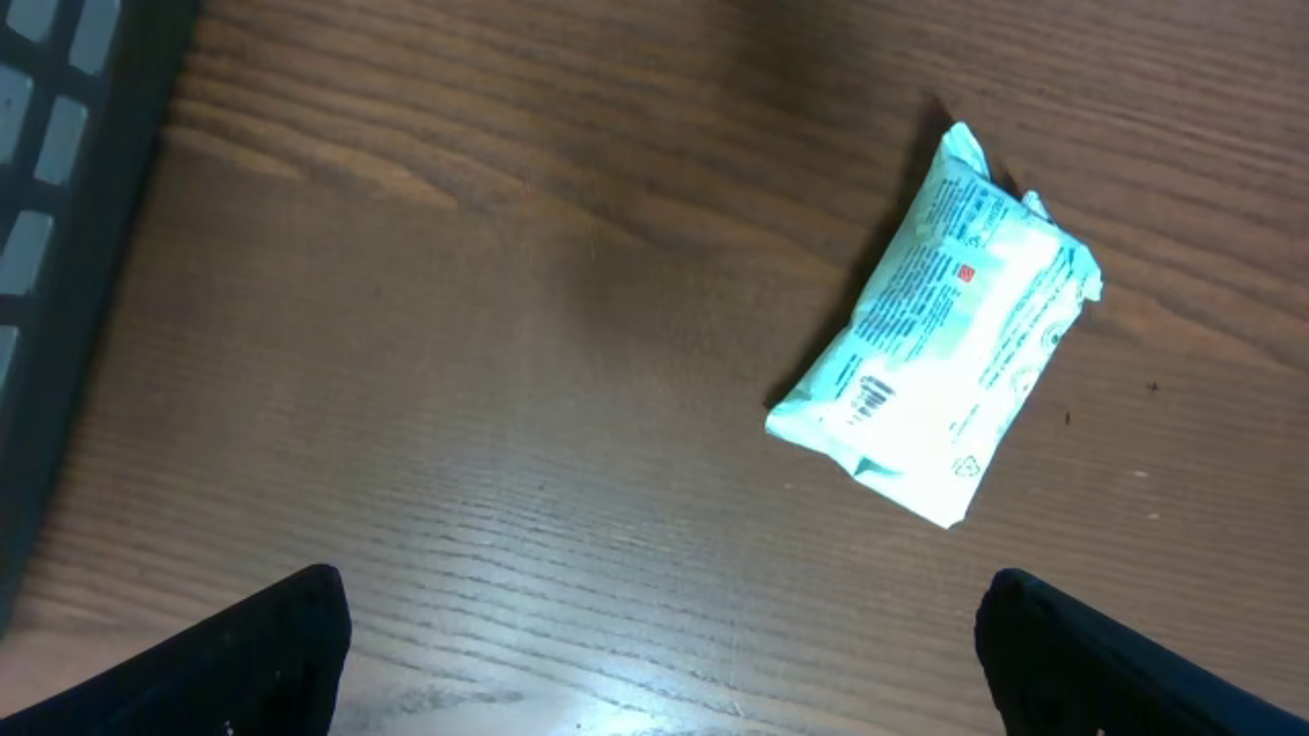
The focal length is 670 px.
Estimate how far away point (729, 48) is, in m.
0.264
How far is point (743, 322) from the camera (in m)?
0.264
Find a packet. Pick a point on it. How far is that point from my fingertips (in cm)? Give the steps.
Where the fingertips would meet: at (652, 605), depth ~ 9.5 cm
Packet: at (907, 399), depth ~ 23.9 cm
Ahead = object depth - fingertip depth = 23.9 - 9.5 = 14.4 cm
Right of the fingertips ~ 9.0 cm
Down from the fingertips ~ -2.3 cm
Distance = sqrt(ahead**2 + right**2 + down**2) = sqrt(14.4**2 + 9.0**2 + (-2.3)**2) = 17.1 cm
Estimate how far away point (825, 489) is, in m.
0.265
